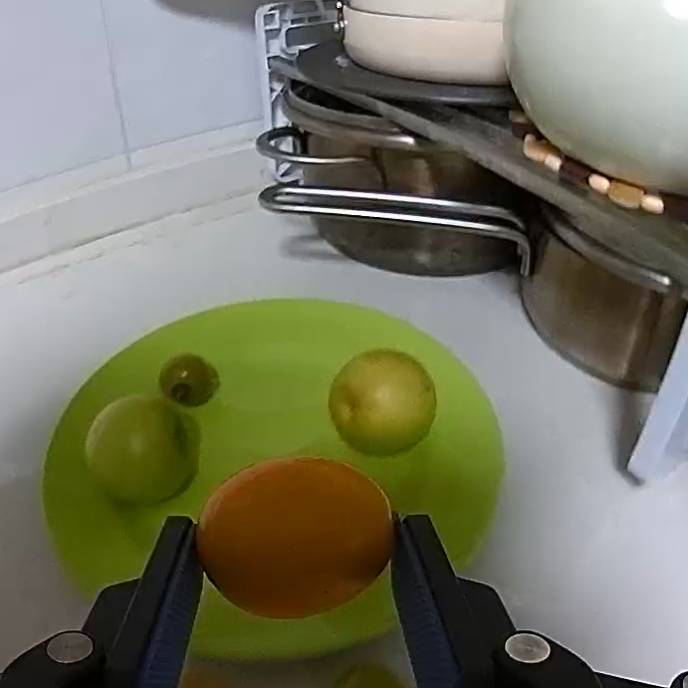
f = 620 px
<question>Measure the width of the orange at (x=296, y=537) from the image.</question>
<answer>0.037 meters</answer>
<question>Measure the width of the green fruit at (x=140, y=447) from the image.</question>
<answer>0.050 meters</answer>
<question>between the orange at (x=296, y=537) and the green fruit at (x=140, y=447) which is further from camera</question>
<answer>the green fruit</answer>
<question>Guess how far the lime green plate is from the lens.</question>
<answer>0.354 meters</answer>
